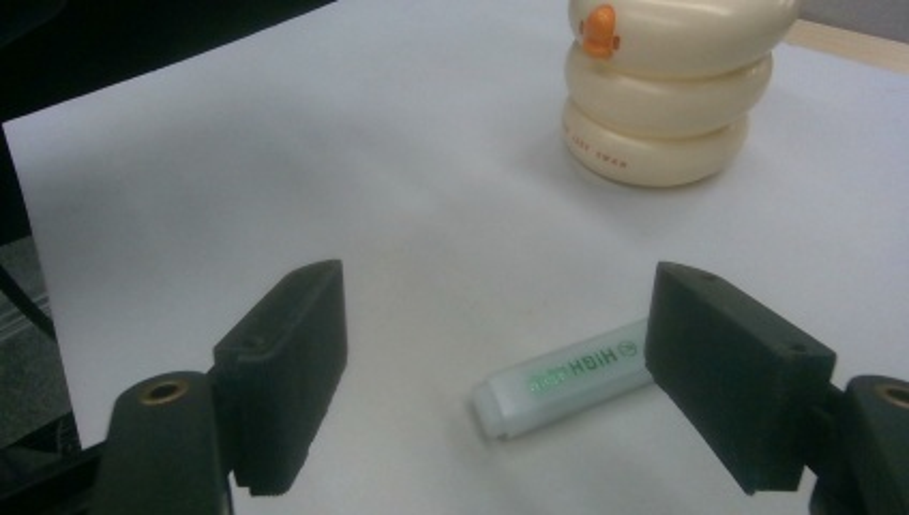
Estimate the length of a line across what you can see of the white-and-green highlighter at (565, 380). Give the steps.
Physical span ≈ 2.4 cm
Edge pixels: (554, 351), (578, 411)
Span in the image = √((578 - 554)² + (411 - 351)²) = 65 px
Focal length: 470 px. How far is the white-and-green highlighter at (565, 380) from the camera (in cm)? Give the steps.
Distance from the camera = focal length · physical span / span in the image = 470 · 2.4 / 65 = 17.4 cm
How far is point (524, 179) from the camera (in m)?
0.280
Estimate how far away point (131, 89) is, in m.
0.415
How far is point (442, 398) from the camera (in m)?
0.194
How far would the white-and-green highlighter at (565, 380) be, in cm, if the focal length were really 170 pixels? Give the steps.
Distance from the camera = focal length · physical span / span in the image = 170 · 2.4 / 65 = 6.3 cm
